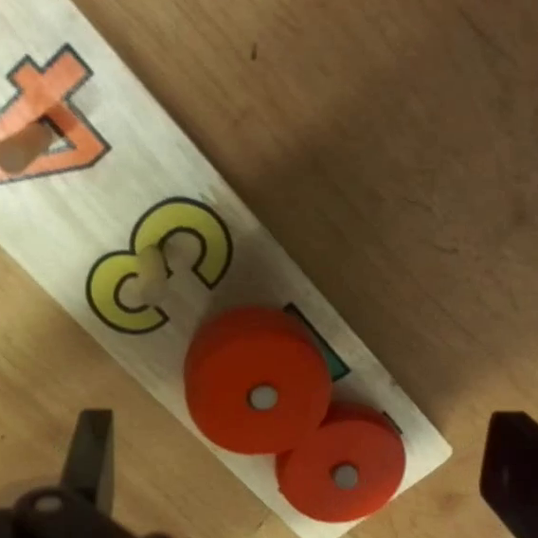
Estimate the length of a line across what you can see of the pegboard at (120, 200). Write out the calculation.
Actual size ≈ 5.5 cm
Endpoints: (40, 283), (186, 134)
Apparent size = √((186 - 40)² + (283 - 134)²) = 209 px
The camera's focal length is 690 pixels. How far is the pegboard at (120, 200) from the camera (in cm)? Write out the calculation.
Distance = focal length × actual size / apparent size = 690 × 5.5 / 209 = 18.2 cm
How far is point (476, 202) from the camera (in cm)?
18.8
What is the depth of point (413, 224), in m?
0.190
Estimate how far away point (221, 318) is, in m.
0.175
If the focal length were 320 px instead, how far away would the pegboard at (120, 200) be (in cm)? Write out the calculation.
Distance = focal length × actual size / apparent size = 320 × 5.5 / 209 = 8.4 cm
